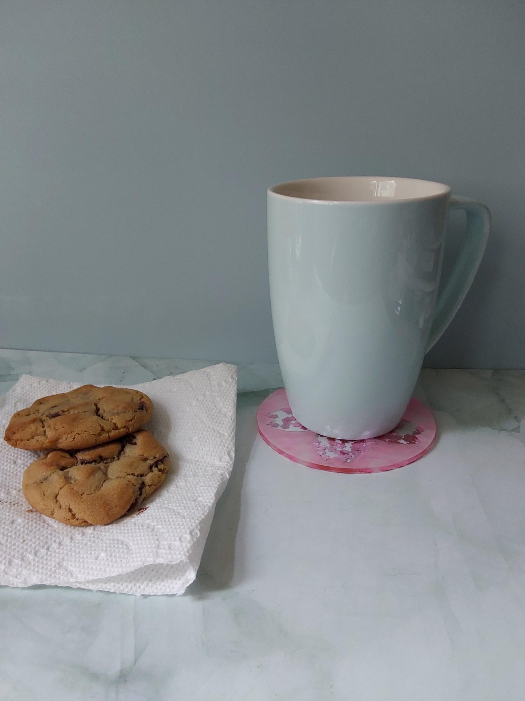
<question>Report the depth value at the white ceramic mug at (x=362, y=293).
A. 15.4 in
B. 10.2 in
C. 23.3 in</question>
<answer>A.</answer>
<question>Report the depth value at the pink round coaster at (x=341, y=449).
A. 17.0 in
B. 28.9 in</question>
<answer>A.</answer>
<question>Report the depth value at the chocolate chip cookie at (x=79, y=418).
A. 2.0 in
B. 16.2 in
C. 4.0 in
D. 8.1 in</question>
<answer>B.</answer>
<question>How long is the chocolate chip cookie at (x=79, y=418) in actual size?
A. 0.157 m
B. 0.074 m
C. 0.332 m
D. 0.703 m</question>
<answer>B.</answer>
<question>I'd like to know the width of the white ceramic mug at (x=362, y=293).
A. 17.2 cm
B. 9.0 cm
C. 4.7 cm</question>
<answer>B.</answer>
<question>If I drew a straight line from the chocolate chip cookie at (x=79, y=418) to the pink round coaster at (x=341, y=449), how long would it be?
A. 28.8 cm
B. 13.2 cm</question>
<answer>B.</answer>
